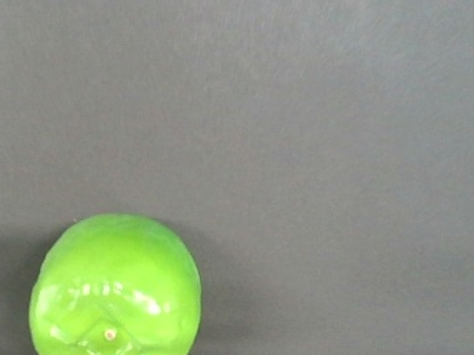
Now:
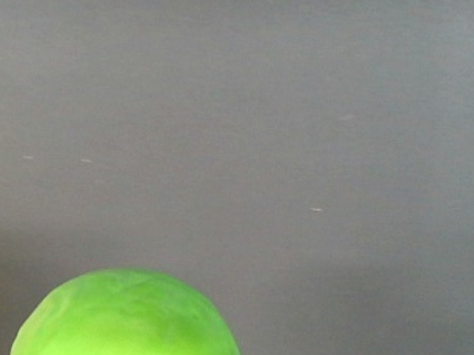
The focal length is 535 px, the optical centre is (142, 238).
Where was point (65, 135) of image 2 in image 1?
out of view
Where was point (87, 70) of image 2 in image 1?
out of view
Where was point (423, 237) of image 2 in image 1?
out of view
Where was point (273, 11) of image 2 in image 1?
out of view
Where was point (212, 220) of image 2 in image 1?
out of view
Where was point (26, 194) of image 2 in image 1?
out of view
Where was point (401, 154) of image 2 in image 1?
out of view
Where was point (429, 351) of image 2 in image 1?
out of view
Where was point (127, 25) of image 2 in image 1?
out of view
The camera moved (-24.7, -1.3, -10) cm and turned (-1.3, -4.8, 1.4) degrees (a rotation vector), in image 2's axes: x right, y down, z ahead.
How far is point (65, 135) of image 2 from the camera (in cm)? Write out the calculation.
Match in image 1: out of view, so can't triangulate
Depth by eye ≈ 37.6 cm
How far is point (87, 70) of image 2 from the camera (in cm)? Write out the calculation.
Match in image 1: out of view, so can't triangulate
Depth by eye ≈ 36.4 cm
